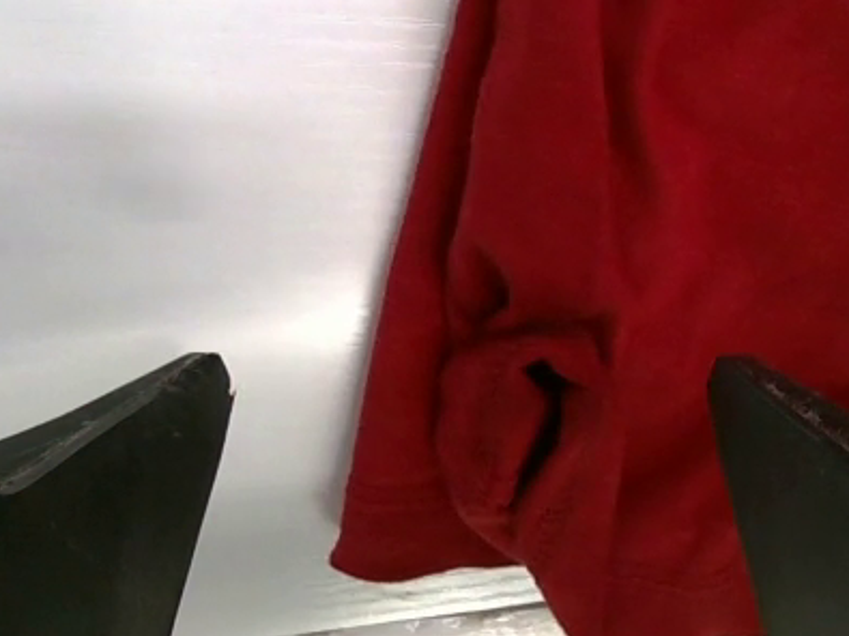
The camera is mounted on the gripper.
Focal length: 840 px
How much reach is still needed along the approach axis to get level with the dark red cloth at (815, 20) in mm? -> 62 mm.
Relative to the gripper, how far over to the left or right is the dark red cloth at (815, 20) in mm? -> Right: 69 mm.
